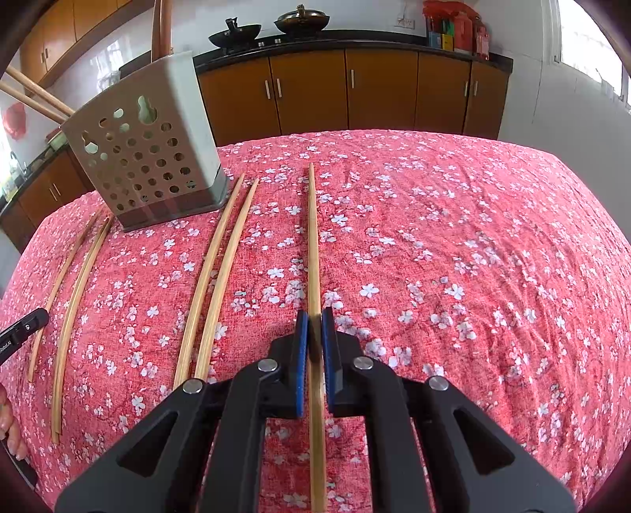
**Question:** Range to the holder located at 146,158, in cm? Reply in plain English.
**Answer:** The z-distance from the camera to the holder located at 146,158 is 14.6 centimetres.

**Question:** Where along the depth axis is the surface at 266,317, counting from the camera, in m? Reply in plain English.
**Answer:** The surface at 266,317 appears at a camera distance of 0.128 metres.

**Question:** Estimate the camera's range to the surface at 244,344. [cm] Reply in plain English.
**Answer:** The surface at 244,344 has a depth from the camera of 11.8 centimetres.

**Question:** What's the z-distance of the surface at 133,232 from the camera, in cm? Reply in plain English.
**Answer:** The depth of the surface at 133,232 is 19.2 centimetres.

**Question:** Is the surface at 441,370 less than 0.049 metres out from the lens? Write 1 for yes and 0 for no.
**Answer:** 0

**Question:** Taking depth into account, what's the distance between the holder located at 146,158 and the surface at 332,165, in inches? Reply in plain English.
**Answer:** A straight line from the holder located at 146,158 to the surface at 332,165 would be 6.7 inches long.

